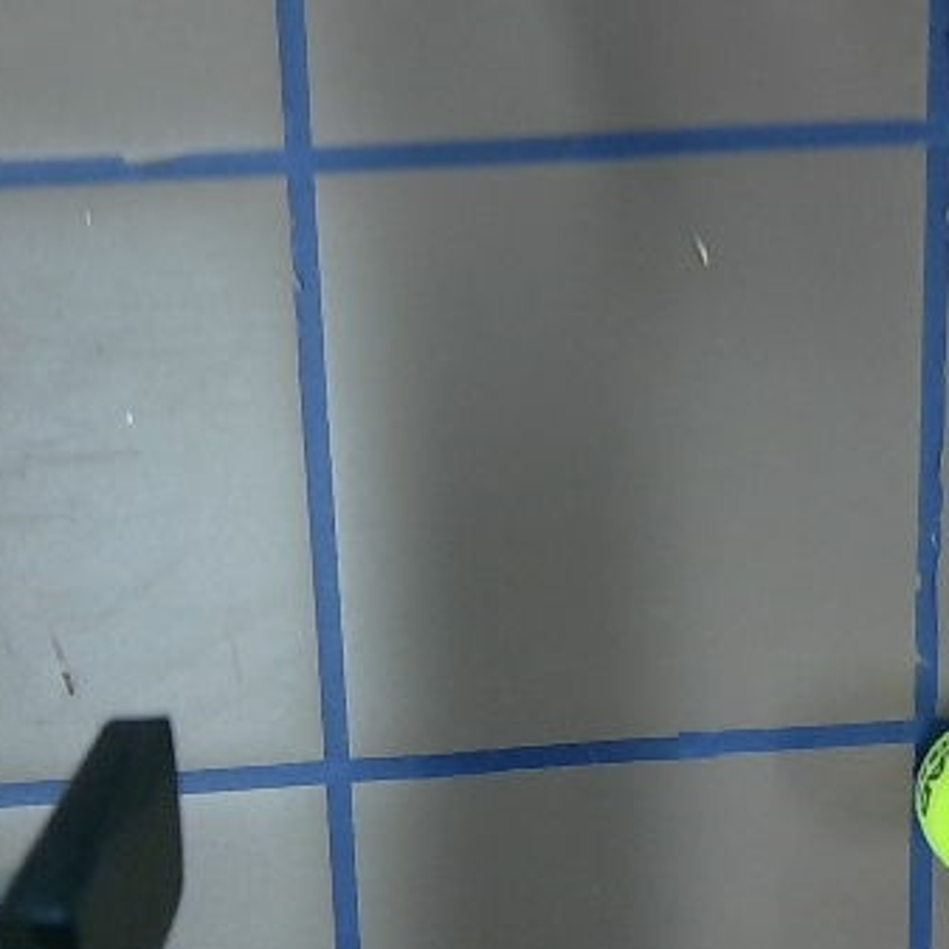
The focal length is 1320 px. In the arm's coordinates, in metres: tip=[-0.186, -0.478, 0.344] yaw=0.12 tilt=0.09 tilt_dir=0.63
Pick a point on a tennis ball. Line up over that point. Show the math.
Tennis ball: at (944, 778)
Where the gripper would land: (454, 380)
Offset right in the image ≈ 0.184 m
Offset up in the image ≈ -0.153 m
Image right, in the arm's axes = (cos(yaw), sin(yaw)) = (cos(0.12), sin(0.12)) = (0.993, 0.120)
Image up, in the arm's axes = (-sin(yaw), cos(yaw)) = (-0.120, 0.993)
Move = offset right × image right + offset up × image up = 0.184 × (0.993, 0.120) + (-0.153) × (-0.120, 0.993) = (0.201, -0.130) m
Target = tip + move = (-0.186, -0.478) + (0.201, -0.130) = (0.015, -0.608) m
Distance to move = √(0.201² + (-0.130)²) = 0.239 m
Already lined up (within 0.02 m)? 0.239 ≥ 0.02, so no
